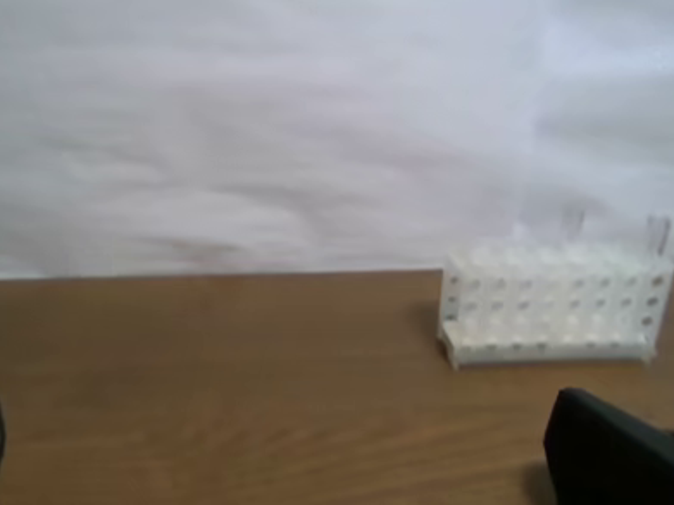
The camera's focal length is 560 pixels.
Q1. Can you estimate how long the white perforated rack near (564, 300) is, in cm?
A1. 18.7

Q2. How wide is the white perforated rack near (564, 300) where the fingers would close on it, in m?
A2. 0.099

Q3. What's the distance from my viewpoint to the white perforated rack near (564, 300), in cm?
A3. 47.1

